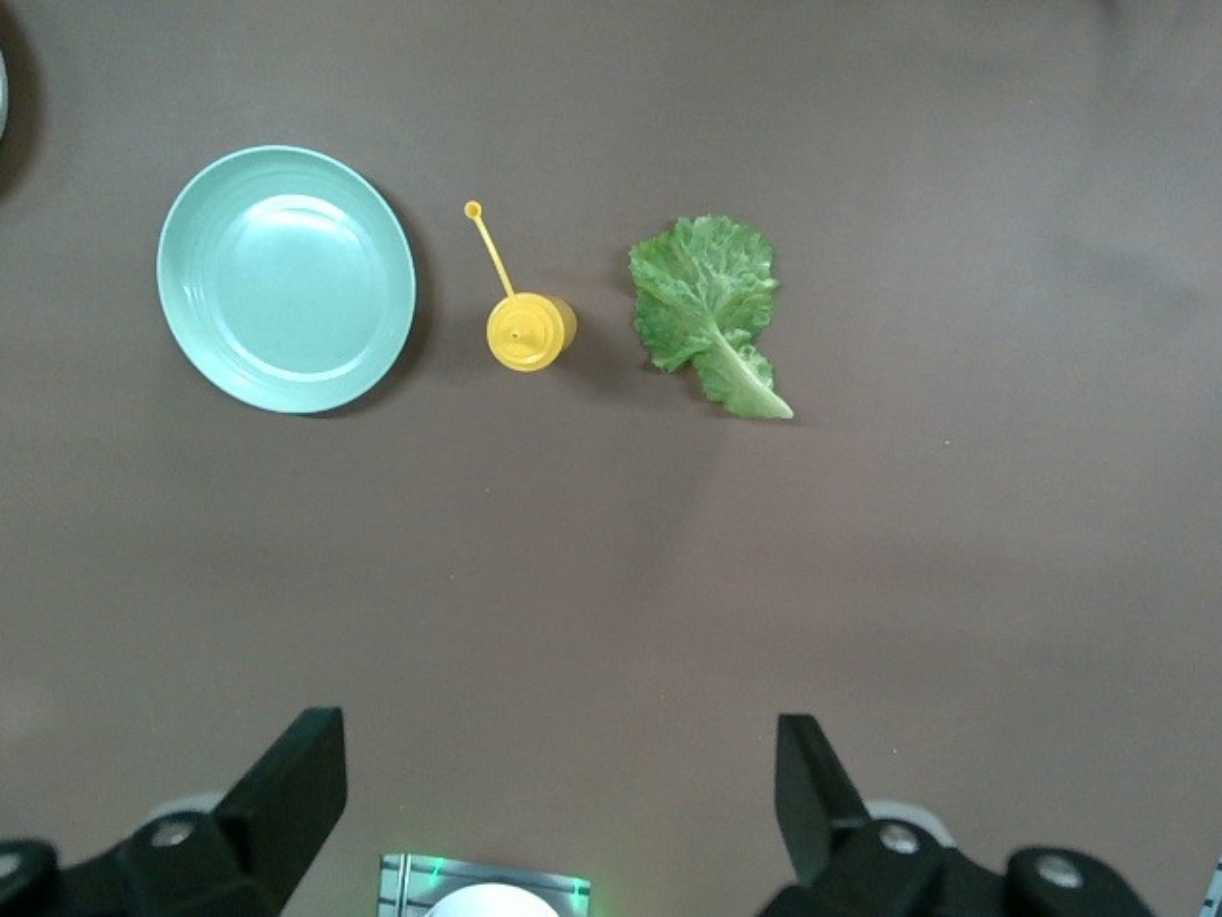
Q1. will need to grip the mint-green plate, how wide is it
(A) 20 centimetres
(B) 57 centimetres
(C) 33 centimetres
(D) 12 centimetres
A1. A

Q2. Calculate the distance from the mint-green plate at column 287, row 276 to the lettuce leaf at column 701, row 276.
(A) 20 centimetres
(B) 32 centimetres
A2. B

